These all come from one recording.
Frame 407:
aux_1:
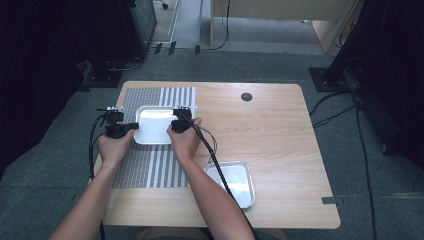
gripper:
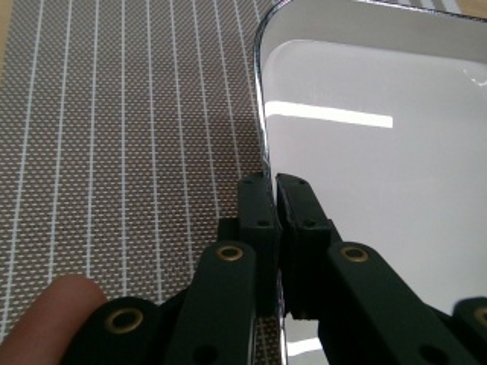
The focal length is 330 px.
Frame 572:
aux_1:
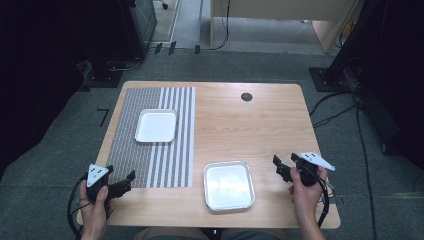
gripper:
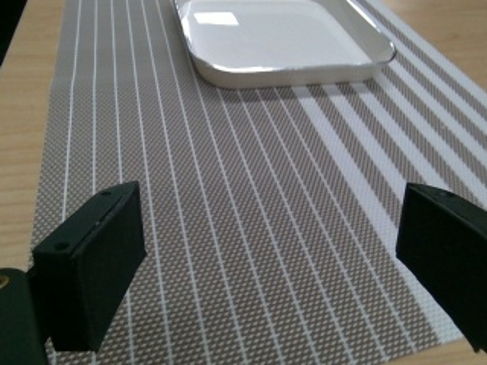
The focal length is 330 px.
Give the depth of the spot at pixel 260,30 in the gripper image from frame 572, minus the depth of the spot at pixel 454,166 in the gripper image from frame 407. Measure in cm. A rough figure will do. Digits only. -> 12
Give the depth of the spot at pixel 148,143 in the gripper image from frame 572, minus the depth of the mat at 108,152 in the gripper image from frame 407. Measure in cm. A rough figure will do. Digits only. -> 4
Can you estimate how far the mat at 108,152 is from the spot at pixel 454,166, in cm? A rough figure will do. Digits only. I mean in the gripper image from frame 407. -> 16
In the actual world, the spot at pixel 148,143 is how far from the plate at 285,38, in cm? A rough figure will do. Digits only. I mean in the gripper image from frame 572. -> 16
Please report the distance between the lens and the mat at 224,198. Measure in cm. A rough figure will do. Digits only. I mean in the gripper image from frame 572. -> 16
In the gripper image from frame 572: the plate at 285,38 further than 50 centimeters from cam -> no
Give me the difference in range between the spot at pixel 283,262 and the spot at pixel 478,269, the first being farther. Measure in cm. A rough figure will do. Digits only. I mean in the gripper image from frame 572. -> 7
